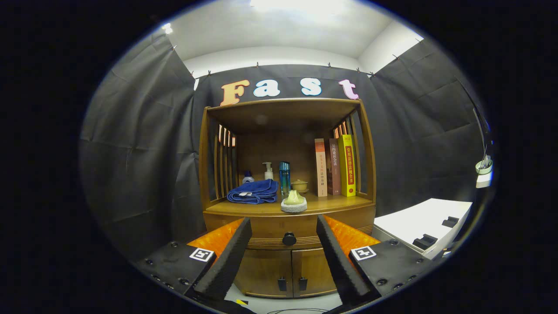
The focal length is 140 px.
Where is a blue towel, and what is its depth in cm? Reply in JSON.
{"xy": [262, 189], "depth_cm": 56.2}
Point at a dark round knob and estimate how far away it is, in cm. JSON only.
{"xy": [289, 239], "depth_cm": 35.5}
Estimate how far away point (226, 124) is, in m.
0.61
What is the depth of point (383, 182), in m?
1.03
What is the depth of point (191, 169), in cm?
102.3
